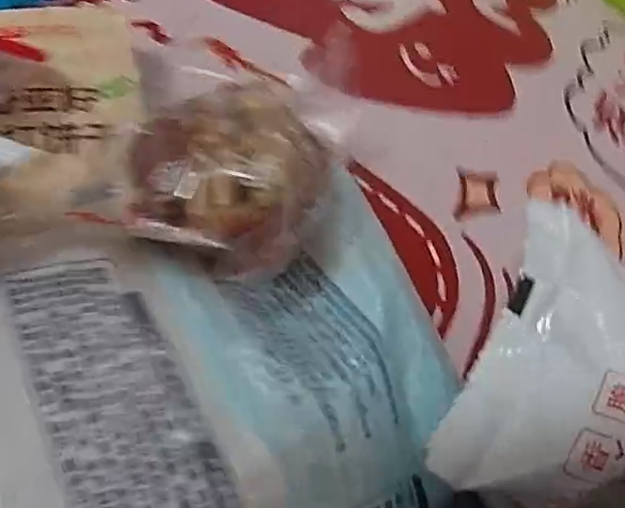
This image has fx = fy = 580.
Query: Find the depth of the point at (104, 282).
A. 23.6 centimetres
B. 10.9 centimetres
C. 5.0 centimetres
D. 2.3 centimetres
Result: B. 10.9 centimetres
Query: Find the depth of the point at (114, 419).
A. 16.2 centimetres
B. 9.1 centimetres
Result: B. 9.1 centimetres
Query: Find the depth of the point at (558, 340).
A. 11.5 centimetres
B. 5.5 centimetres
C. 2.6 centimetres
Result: A. 11.5 centimetres
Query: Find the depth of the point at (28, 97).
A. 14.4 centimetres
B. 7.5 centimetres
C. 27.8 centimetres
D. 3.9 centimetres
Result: A. 14.4 centimetres
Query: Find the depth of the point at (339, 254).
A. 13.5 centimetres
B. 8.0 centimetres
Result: A. 13.5 centimetres
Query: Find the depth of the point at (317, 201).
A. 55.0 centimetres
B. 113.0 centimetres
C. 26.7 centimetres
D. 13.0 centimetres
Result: D. 13.0 centimetres
